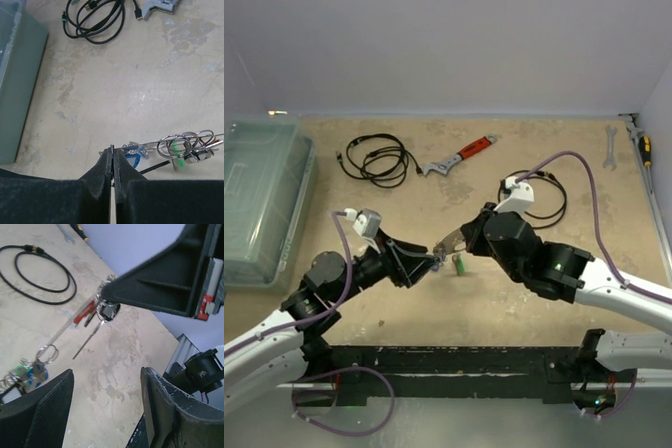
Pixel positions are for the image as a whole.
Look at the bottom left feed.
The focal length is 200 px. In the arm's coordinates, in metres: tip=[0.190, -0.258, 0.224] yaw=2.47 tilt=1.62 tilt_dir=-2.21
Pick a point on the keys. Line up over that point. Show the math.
Keys: pixel (24, 375)
Spot straight below the gripper: (26, 447)
Gap right in the image ≈ -0.037 m
Gap up in the image ≈ 0.093 m
Image right, in the arm's axes = (cos(yaw), sin(yaw)) = (cos(2.47), sin(2.47)) = (-0.783, 0.622)
Image up, in the arm's axes = (-sin(yaw), cos(yaw)) = (-0.622, -0.783)
Move = gap right × image right + gap up × image up = -0.037 × (-0.783, 0.622) + 0.093 × (-0.622, -0.783) = (-0.029, -0.096) m
Target = tip + move = (0.190, -0.258) + (-0.029, -0.096) = (0.161, -0.354) m
Distance to move = √((-0.029)² + (-0.096)²) = 0.100 m
Lined up before moving (within 0.02 m)? 0.100 ≥ 0.02, so no
